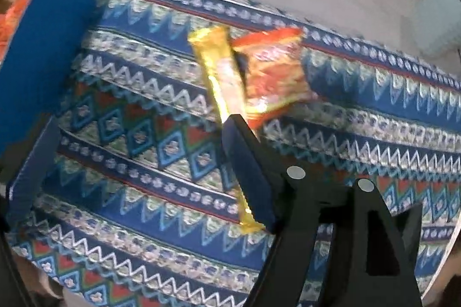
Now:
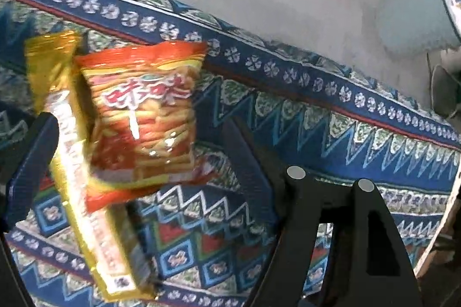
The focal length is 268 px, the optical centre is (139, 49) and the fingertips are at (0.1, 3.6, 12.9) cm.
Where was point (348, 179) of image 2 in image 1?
[395, 115]
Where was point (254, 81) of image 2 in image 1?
[329, 50]
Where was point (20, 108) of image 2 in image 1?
[183, 81]
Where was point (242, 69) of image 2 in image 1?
[322, 43]
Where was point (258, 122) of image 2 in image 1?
[334, 75]
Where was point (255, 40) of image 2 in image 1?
[326, 27]
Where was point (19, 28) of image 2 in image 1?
[179, 28]
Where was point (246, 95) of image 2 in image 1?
[325, 59]
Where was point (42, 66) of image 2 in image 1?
[209, 46]
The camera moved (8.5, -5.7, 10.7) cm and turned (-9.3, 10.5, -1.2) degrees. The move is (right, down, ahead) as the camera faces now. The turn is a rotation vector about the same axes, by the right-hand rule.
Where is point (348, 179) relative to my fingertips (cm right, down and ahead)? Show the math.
In image 1: (395, 115)
Lens distortion: significant, but it mostly cancels in the depth
Without the rotation = (395, 115) rotated by (9.3, -10.5, 1.2) degrees = (309, 68)
Shift in y = 68 − 179 = -111 px
Pixels from centre = 68 − 49 = 19 px
Depth = (focal length × move down − pixels from centre × move ahead) / shift = (268 × (-5.7) − 19 × 10.7) / (-111) = (-1527.6 − 203.3) / (-111) = -1730.9 / (-111) = 15.6 cm
Right of the camera ≈ 17.9 cm
Down from the camera ≈ 11.1 cm
From the fingertips = (right, down, depth) − fingertips = (17.9, 11.1, 15.6) − (0.1, 3.6, 12.9) = (17.8, 7.5, 2.7) cm
Would closing now pinch that exact spot? no
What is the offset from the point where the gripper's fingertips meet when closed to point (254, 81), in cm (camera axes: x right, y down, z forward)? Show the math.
In image 1: (329, 50)
Lens distortion: significant, but it mostly cancels in the depth
Without the rotation = (329, 50) rotated by (9.3, -10.5, 1.2) degrees = (265, 11)
Shift in y = 11 − 81 = -70 px
Pixels from centre = 11 − 49 = -38 px
Depth = (focal length × move down − pixels from centre × move ahead) / shift = (268 × (-5.7) − (-38) × 10.7) / (-70) = (-1527.6 − (-406.6)) / (-70) = -1121 / (-70) = 16.0 cm
Right of the camera ≈ 7.4 cm
Down from the camera ≈ 2.0 cm
From the fingertips = (right, down, depth) − fingertips = (7.4, 2.0, 16.0) − (0.1, 3.6, 12.9) = (7.3, -1.6, 3.1) cm
Would closing now pinch that exact spot? no
